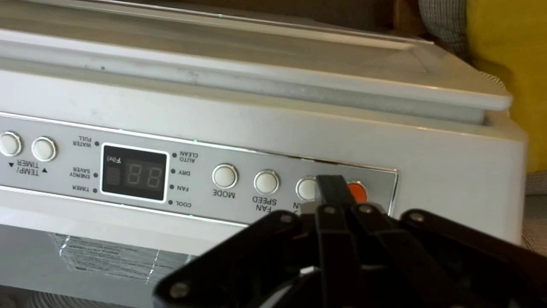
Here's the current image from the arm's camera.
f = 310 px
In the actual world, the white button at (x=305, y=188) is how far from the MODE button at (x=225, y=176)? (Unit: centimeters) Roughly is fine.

approx. 5 centimeters

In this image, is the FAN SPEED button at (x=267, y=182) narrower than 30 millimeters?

yep

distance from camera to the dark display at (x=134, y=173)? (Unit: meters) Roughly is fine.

approx. 0.20 meters

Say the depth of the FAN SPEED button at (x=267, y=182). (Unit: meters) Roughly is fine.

approx. 0.19 meters

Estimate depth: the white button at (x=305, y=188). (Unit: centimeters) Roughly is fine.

approx. 19 centimeters

